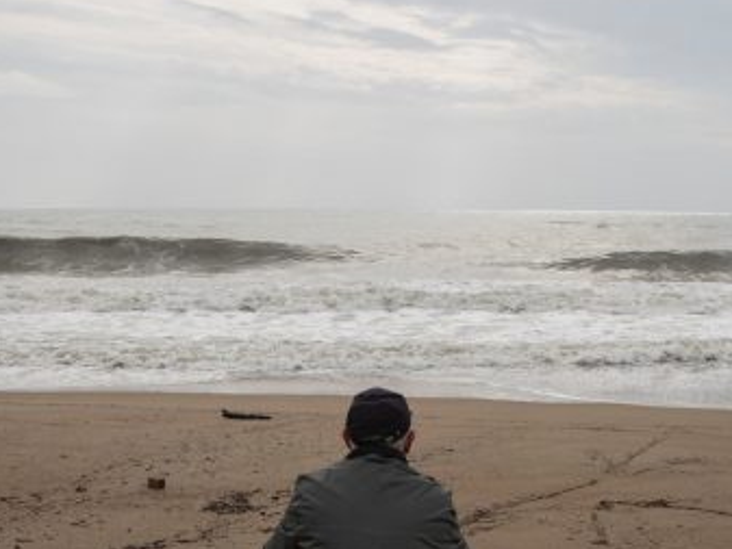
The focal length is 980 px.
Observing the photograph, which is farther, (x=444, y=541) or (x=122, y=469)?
(x=122, y=469)

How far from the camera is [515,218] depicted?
79742mm

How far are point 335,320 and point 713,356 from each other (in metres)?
6.48

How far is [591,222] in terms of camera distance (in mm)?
65336

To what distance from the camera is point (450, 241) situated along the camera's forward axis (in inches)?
1584

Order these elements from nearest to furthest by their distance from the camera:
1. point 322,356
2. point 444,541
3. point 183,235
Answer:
point 444,541
point 322,356
point 183,235

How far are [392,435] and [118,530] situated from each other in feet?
11.4

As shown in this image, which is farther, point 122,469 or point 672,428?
point 672,428

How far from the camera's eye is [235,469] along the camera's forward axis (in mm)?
7382

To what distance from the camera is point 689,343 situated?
46.1ft

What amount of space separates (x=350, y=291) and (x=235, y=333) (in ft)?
17.6

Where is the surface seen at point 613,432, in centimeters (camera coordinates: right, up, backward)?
(220, -141, -856)

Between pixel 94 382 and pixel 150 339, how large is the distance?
3.04 m

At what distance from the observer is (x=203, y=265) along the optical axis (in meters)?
31.0

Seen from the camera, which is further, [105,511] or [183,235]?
[183,235]

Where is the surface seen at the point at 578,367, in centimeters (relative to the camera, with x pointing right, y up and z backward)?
(280, -124, -1272)

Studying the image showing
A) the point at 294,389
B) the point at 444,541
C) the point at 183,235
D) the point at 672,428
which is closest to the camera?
the point at 444,541

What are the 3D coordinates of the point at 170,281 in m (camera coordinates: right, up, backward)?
(-4.92, -0.20, -24.87)

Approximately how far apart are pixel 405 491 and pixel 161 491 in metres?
4.15

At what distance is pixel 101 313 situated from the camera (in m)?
17.8

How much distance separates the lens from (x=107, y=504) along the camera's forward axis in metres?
6.59

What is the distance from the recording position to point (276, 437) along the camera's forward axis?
8.33 metres

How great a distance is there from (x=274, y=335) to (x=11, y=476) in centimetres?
814
